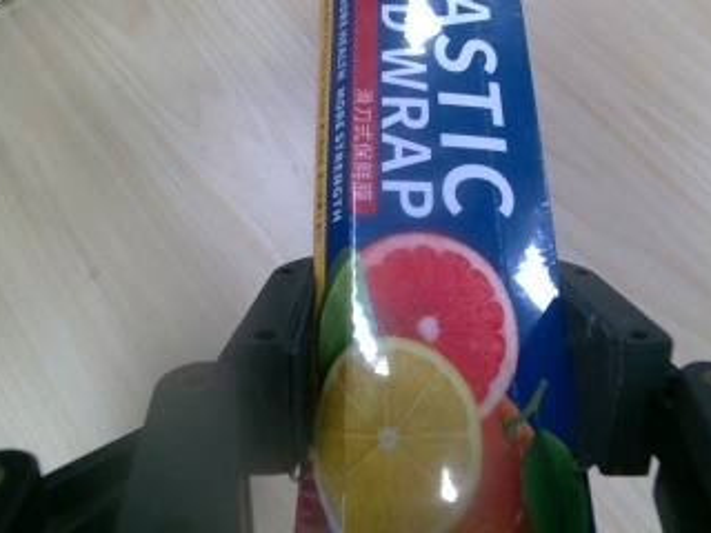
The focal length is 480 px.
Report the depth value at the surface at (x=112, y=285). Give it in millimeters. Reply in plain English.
245 millimetres.
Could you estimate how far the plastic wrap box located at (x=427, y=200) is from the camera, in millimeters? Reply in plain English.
It's about 78 millimetres away.
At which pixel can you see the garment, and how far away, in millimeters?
I don't see any garment in this image.
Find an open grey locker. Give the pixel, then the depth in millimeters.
This image doesn't seem to have an open grey locker in it.
